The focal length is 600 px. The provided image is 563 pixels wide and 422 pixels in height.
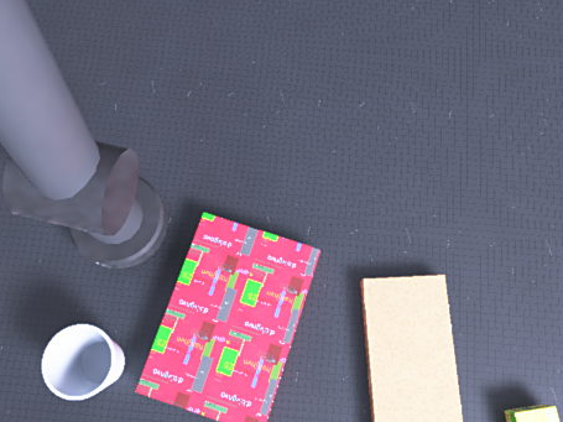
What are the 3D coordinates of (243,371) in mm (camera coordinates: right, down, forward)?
(-43, 179, 676)

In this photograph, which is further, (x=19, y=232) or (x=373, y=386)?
(x=19, y=232)

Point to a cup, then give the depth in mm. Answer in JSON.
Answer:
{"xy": [81, 361], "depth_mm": 712}

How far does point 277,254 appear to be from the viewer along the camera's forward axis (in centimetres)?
70.9

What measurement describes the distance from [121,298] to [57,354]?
0.101 metres

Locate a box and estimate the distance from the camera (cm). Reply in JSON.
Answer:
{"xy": [412, 371], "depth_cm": 68.2}

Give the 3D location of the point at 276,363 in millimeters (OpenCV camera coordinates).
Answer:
(-5, 170, 678)

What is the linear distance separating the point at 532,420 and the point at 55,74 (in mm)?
590

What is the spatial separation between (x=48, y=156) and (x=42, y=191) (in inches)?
2.68

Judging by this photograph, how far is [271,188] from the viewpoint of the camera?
0.766m

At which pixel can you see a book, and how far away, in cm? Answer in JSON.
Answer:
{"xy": [230, 323], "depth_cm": 69.0}

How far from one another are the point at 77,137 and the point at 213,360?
30.7cm

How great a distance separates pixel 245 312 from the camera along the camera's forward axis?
0.692 metres

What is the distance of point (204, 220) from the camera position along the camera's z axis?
2.365ft

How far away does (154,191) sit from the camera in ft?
2.403

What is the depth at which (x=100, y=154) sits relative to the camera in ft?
1.835

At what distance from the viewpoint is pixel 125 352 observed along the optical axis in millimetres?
718

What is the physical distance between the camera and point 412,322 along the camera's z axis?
0.696 meters
